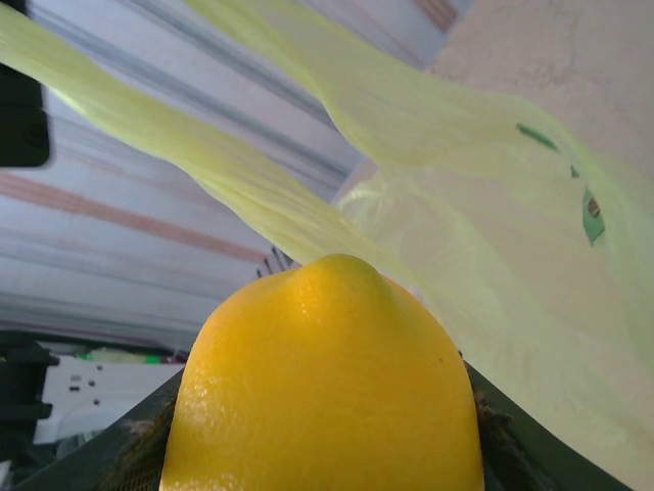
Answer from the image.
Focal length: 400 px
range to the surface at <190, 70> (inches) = 21.6
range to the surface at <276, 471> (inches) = 2.5
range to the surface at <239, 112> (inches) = 23.9
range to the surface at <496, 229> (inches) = 17.4
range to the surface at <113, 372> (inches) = 16.4
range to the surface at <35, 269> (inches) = 25.1
